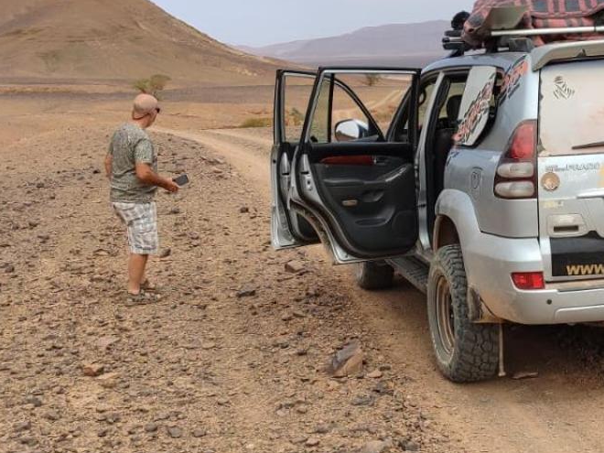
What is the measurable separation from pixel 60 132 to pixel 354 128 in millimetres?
21036

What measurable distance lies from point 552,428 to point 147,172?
4.05 meters

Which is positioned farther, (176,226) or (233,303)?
(176,226)

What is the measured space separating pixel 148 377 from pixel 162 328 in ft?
3.83

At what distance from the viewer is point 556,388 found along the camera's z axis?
521 cm

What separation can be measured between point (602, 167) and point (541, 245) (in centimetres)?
50

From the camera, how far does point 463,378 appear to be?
17.5 ft

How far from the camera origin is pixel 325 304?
7.63 metres

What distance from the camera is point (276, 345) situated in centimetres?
652

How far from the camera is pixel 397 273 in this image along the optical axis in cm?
786

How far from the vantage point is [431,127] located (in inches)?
250

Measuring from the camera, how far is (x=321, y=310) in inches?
292

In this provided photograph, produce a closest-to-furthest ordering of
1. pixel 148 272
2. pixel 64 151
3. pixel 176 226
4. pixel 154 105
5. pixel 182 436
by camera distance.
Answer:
pixel 182 436, pixel 154 105, pixel 148 272, pixel 176 226, pixel 64 151

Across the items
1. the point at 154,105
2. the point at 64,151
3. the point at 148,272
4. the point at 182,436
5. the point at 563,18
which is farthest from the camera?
the point at 64,151

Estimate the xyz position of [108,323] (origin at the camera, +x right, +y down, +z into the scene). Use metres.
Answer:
(-1.37, 0.69, 7.30)

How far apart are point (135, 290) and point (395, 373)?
2953 mm

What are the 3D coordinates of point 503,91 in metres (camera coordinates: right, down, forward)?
(1.07, -0.72, 5.00)

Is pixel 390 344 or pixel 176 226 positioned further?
pixel 176 226

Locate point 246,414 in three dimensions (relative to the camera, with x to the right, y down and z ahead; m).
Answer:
(-0.27, 0.97, 5.22)

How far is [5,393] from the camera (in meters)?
5.81

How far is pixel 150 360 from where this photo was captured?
6.33 m

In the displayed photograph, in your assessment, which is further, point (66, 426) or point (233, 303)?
point (233, 303)

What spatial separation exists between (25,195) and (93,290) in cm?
675
